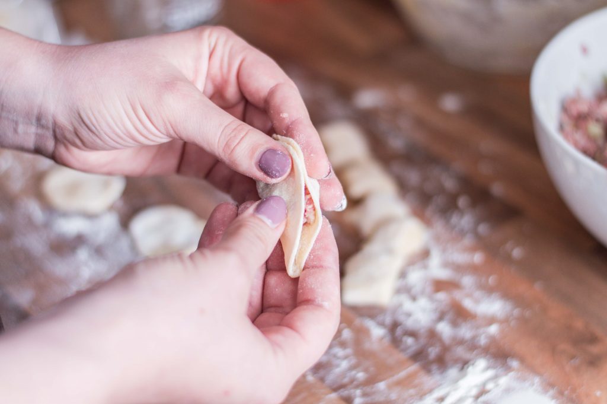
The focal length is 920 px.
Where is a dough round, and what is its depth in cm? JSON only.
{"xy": [81, 190], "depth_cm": 78.0}
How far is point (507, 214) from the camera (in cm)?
75.8
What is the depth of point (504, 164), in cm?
81.0
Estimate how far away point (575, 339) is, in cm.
65.4
